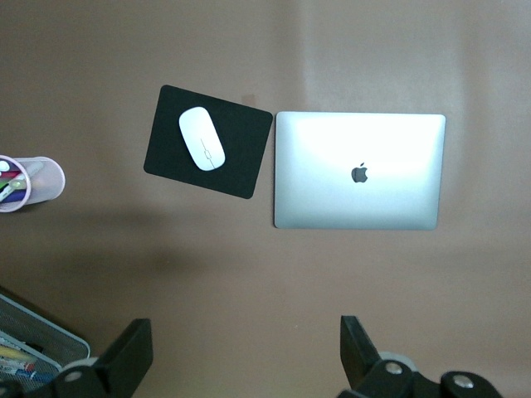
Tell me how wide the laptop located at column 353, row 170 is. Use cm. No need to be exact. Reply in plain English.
The width across the laptop located at column 353, row 170 works out to 21cm.

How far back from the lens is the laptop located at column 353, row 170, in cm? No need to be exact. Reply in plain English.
The camera sees the laptop located at column 353, row 170 at a depth of 58cm.

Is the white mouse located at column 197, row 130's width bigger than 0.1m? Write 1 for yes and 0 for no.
0

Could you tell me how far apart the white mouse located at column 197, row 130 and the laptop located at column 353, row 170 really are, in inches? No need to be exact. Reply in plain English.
The actual distance between the white mouse located at column 197, row 130 and the laptop located at column 353, row 170 is close to 11in.

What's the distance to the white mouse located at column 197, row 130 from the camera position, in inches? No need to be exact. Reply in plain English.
From the viewpoint of this photo, the white mouse located at column 197, row 130 is 22in away.

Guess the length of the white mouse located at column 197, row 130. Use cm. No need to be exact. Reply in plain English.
The actual length of the white mouse located at column 197, row 130 is close to 11cm.

